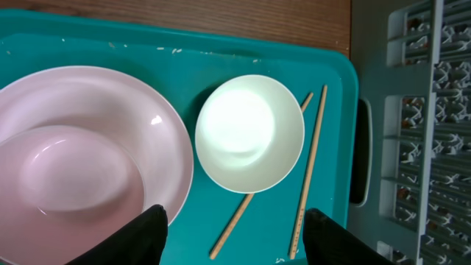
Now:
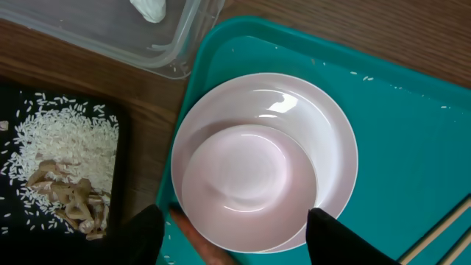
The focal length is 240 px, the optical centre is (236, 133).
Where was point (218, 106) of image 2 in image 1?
[12, 119]
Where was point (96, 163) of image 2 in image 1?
out of view
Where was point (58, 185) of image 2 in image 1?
out of view
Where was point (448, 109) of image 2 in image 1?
[259, 62]
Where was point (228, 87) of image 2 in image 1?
[13, 95]
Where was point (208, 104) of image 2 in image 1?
out of view
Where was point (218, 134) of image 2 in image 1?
[22, 149]
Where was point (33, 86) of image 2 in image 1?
out of view
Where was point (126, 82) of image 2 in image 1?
out of view
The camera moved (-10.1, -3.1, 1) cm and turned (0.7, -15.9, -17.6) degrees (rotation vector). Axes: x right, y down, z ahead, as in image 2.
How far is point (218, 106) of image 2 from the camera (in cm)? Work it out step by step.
In image 1: (12, 119)
Lens distortion: small
Without the rotation = (12, 119) rotated by (-0.7, 15.9, 17.6) degrees = (123, 78)
Disparity in x = 123 − 218 = -95 px
Pixels from centre = 123 − 236 = -113 px
Depth = (focal length × move right − pixels from centre × move ahead) ÷ disparity = (240 × (-10.1) − (-113) × 1) ÷ (-95) = (-2424 − (-113)) ÷ (-95) = -2311 ÷ (-95) = 24.3 cm
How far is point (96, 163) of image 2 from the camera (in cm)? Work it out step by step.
In image 1: out of view, so can't triangulate
Estimated depth ≈ 24.0 cm
